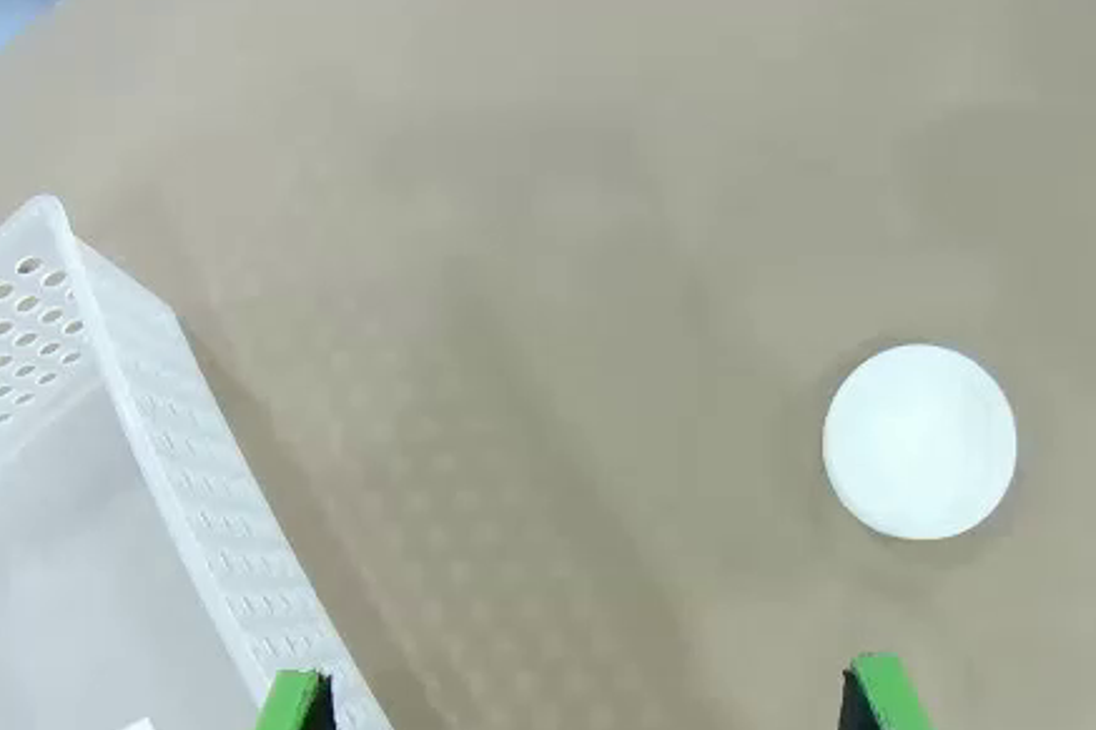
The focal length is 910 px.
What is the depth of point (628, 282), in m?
0.262
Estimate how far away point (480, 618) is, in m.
0.253
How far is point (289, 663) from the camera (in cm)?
21.5
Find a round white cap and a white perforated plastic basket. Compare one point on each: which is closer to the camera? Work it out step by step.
Round white cap: at (921, 445), depth: about 23.8 cm
White perforated plastic basket: at (99, 495), depth: about 26.8 cm
Compare the depths: 23.8 < 26.8
Answer: round white cap
